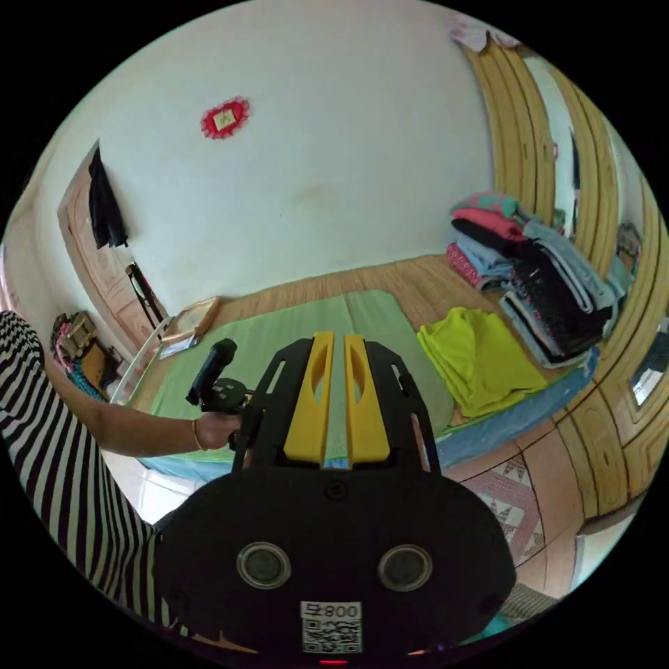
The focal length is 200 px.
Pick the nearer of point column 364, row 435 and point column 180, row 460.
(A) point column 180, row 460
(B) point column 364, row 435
B
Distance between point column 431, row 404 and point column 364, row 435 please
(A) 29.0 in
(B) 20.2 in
B
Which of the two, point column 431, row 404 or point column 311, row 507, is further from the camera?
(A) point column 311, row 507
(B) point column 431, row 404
B
